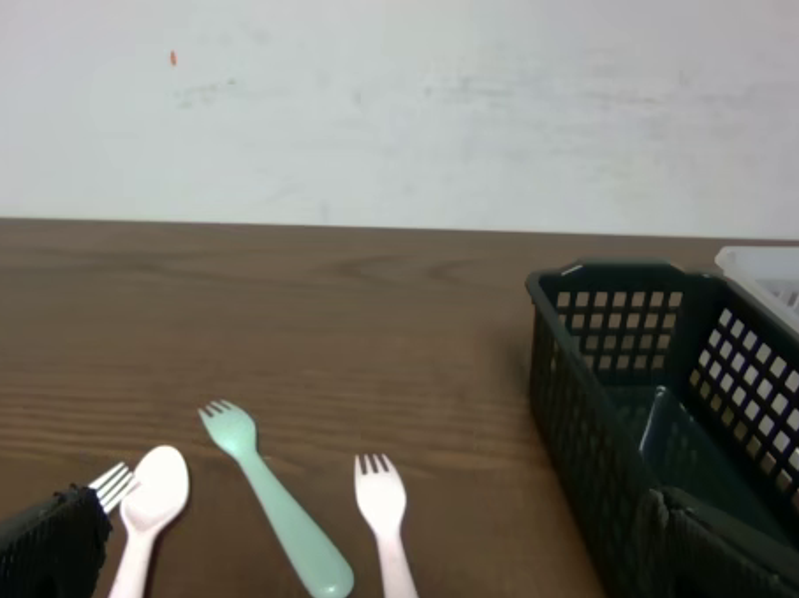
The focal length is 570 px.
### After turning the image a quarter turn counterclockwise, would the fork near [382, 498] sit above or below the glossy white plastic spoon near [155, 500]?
above

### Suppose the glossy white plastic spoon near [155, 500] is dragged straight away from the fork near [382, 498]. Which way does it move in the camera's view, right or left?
left

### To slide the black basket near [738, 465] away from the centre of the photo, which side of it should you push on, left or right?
left

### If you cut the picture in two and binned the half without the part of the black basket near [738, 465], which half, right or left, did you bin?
left

